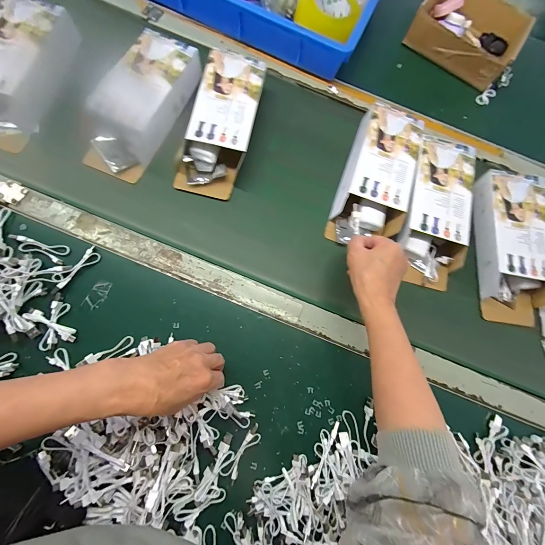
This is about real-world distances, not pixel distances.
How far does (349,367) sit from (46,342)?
42.2 centimetres

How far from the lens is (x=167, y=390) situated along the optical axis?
0.911 ft

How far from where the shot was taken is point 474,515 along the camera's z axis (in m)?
0.230

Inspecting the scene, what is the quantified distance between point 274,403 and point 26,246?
417 millimetres

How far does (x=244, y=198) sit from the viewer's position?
494mm

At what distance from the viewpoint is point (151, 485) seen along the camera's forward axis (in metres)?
0.330

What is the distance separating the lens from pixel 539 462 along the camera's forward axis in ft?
1.238

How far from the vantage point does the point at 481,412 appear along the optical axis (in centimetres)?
42.3

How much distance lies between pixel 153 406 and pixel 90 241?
0.287 meters

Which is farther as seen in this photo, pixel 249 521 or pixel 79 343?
pixel 79 343

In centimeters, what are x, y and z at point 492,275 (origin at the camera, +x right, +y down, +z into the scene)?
(35.3, 0.5, 44.9)

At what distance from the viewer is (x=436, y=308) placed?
0.579 metres

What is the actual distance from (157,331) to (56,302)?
0.463 feet

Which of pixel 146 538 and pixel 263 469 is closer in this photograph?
pixel 146 538

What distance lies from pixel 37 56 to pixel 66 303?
1.398 feet

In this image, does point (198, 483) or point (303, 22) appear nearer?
point (198, 483)

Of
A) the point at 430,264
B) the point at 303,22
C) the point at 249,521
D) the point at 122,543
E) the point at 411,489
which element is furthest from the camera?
the point at 303,22

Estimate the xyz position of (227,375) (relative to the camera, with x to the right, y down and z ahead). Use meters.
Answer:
(-0.063, 0.145, 0.393)

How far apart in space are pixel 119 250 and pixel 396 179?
1.487ft

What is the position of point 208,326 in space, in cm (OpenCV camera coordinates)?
(-9.3, 7.8, 40.8)

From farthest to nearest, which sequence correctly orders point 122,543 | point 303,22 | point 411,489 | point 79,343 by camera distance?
1. point 303,22
2. point 79,343
3. point 122,543
4. point 411,489

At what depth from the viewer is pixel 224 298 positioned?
423 mm

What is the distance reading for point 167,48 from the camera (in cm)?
47.5
